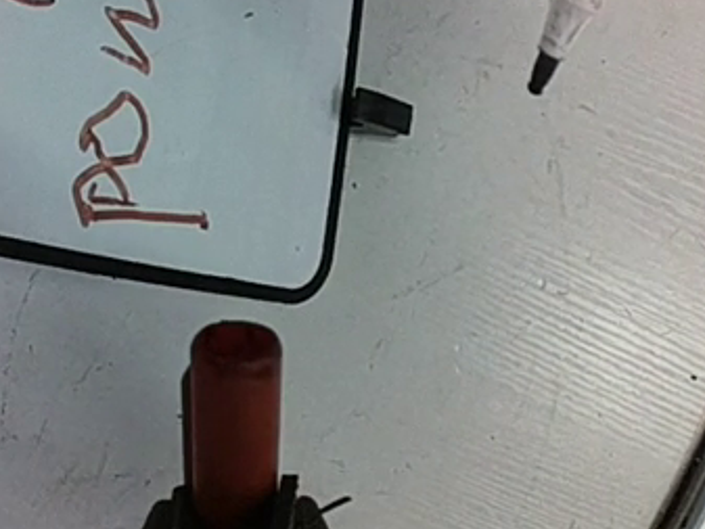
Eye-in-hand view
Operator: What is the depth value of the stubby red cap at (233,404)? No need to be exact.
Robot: Its depth is about 82 mm.
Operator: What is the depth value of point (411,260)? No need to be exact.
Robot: Its depth is about 304 mm.
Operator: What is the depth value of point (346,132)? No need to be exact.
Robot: Its depth is about 290 mm.
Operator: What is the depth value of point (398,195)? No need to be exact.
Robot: Its depth is about 307 mm.
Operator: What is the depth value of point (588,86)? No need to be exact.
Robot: Its depth is about 306 mm.
